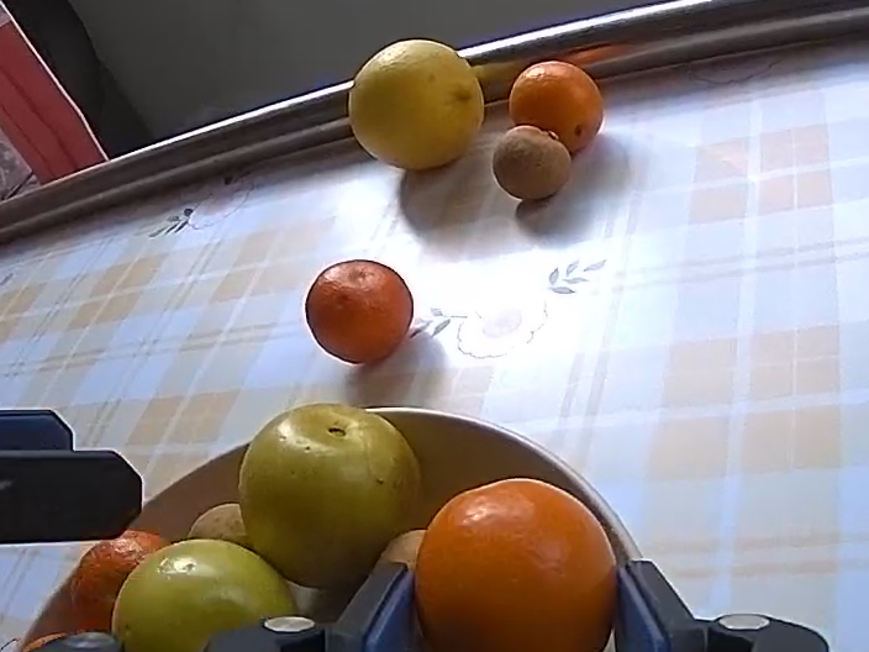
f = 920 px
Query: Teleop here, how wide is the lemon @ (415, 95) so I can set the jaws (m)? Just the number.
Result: 0.057
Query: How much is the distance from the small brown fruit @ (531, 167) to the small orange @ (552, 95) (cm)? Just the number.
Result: 3.4
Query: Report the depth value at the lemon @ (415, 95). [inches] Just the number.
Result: 14.2
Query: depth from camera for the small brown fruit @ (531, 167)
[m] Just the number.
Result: 0.330
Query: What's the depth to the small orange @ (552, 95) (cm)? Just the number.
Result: 34.1
